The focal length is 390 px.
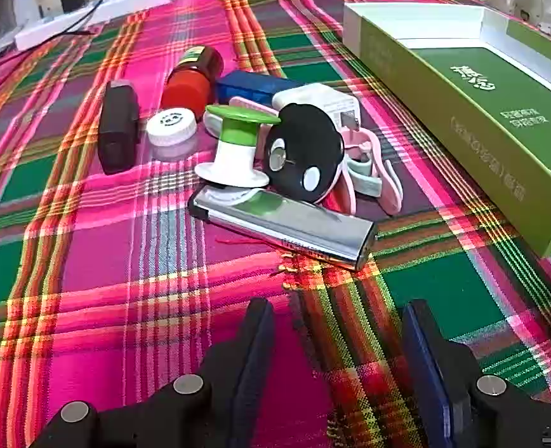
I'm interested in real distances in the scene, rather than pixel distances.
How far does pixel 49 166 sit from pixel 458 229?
0.231 m

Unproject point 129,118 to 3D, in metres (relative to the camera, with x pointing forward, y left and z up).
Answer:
(0.198, 0.081, 0.056)

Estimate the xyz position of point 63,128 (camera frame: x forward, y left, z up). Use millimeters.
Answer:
(246, 155, 66)

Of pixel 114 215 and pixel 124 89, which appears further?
pixel 124 89

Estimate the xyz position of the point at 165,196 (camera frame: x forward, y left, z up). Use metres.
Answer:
(0.182, 0.053, 0.013)

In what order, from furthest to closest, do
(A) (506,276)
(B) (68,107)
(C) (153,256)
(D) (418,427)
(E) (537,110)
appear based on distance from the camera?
(B) (68,107) > (E) (537,110) > (C) (153,256) > (A) (506,276) > (D) (418,427)

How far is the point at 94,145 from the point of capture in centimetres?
22.2

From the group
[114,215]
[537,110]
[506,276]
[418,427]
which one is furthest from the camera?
[537,110]

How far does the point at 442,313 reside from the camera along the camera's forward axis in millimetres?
123

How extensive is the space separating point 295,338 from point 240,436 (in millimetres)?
52

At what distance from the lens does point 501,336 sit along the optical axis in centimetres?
11.3

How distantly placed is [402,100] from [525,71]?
0.450ft

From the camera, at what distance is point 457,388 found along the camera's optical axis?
0.072 metres

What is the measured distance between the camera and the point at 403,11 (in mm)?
281

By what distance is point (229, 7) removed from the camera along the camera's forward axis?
16.63 inches

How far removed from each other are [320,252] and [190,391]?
0.250 ft

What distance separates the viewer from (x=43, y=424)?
0.349ft

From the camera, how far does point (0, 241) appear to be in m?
0.172

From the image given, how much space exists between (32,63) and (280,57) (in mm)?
327

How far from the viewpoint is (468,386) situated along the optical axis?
73 millimetres

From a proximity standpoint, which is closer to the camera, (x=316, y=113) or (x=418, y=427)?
(x=418, y=427)

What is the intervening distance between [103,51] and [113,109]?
0.724 ft

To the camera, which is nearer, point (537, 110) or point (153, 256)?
point (153, 256)
